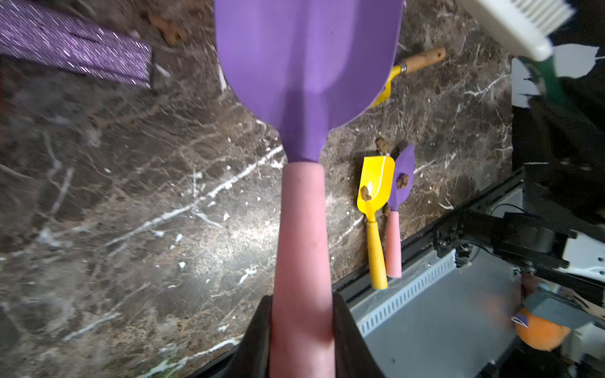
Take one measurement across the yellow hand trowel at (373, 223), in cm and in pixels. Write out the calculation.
Physical size ≈ 18.6 cm
Edges: (370, 275), (377, 156)
Size in pixels = √((377 - 370)² + (275 - 156)²) = 119 px
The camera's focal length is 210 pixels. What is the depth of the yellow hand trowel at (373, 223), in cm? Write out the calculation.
Distance from the camera = focal length × physical size / size in pixels = 210 × 18.6 / 119 = 32.8 cm
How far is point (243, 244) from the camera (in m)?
0.275
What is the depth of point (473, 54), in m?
0.447
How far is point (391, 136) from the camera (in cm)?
37.1
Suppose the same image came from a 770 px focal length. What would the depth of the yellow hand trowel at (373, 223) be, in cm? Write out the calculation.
Distance from the camera = focal length × physical size / size in pixels = 770 × 18.6 / 119 = 120.4 cm
